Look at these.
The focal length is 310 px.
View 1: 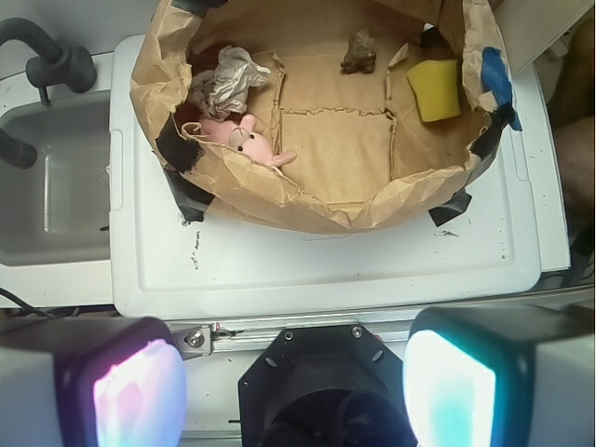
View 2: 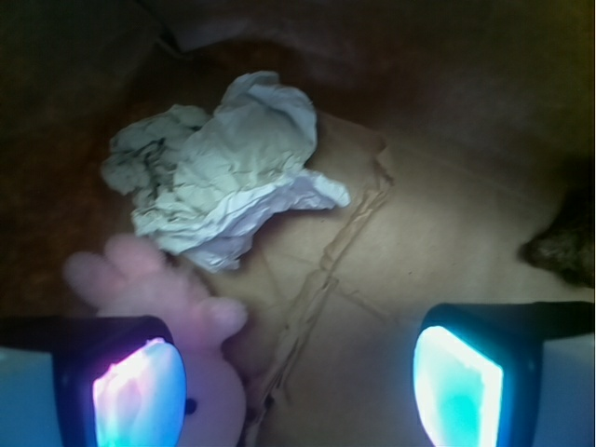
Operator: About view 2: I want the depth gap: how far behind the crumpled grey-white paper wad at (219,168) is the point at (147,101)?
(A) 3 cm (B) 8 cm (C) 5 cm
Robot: A
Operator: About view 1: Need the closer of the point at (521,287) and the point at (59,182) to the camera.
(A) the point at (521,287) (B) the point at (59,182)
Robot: A
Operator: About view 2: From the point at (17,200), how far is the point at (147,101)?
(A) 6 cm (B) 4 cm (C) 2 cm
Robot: A
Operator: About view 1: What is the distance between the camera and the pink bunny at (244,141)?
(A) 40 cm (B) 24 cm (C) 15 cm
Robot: B
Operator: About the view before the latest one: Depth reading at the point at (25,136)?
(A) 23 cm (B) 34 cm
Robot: B
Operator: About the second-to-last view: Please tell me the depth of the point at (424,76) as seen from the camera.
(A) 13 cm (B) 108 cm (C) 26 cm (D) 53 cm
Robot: C
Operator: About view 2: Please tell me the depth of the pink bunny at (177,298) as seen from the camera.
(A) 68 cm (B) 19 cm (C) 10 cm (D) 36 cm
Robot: C
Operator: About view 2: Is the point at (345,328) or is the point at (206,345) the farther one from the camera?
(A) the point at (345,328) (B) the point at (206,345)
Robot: A
